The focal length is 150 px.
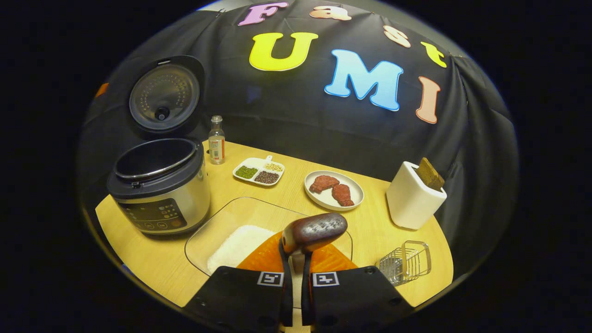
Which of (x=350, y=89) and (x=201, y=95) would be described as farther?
(x=350, y=89)

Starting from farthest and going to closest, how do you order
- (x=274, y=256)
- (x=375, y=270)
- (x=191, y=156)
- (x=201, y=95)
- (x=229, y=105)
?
(x=229, y=105), (x=201, y=95), (x=191, y=156), (x=274, y=256), (x=375, y=270)

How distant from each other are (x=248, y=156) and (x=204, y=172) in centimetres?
39.0

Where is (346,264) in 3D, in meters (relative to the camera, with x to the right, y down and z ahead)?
(0.033, 0.072, 0.077)

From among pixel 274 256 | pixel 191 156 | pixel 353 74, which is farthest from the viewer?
pixel 353 74

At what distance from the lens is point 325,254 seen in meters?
0.091

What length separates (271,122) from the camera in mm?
677

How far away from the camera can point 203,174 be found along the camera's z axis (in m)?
0.246

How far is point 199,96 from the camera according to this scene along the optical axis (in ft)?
0.800

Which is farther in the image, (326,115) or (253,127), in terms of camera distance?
(253,127)

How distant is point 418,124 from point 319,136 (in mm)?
566

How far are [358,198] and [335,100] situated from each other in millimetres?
486

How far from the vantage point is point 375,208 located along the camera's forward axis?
0.431 m

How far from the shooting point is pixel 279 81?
22.59 inches

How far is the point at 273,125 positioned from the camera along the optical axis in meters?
0.683

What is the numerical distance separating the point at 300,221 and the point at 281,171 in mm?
469

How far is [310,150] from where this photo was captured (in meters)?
0.719

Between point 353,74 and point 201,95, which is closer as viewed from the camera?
point 201,95

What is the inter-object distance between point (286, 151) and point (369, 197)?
1.514 feet

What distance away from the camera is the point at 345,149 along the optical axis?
2.275 ft

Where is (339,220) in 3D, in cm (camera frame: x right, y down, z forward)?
(2.3, 3.2, 7.5)

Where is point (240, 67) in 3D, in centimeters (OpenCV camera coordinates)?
(-28.7, -58.4, 53.8)

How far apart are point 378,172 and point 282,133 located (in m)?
0.558
